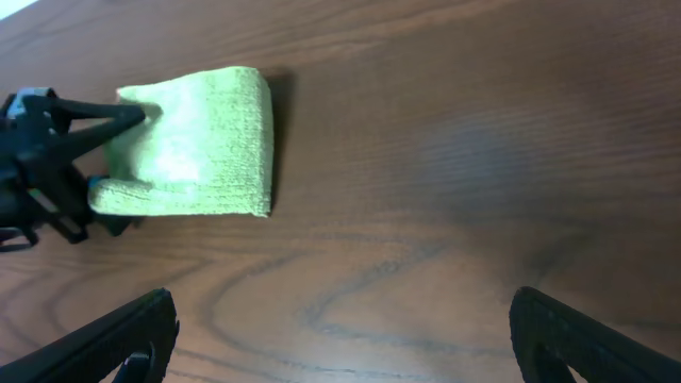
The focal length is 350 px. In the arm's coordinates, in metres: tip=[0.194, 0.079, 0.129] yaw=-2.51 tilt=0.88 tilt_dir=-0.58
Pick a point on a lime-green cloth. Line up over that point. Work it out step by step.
Lime-green cloth: pixel (189, 160)
Spot straight below the gripper: (426, 322)
Gap right in the image ≈ -0.172 m
Gap up in the image ≈ 0.124 m
Image right, in the arm's axes = (cos(yaw), sin(yaw)) = (cos(-2.51), sin(-2.51)) = (-0.807, -0.590)
Image up, in the arm's axes = (-sin(yaw), cos(yaw)) = (0.590, -0.807)
Move = gap right × image right + gap up × image up = -0.172 × (-0.807, -0.590) + 0.124 × (0.590, -0.807) = (0.212, 0.001) m
Target = tip + move = (0.194, 0.079) + (0.212, 0.001) = (0.406, 0.080) m
Distance to move = √(0.212² + 0.001²) = 0.212 m
Lined up already (within 0.02 m)? 0.212 ≥ 0.02, so no
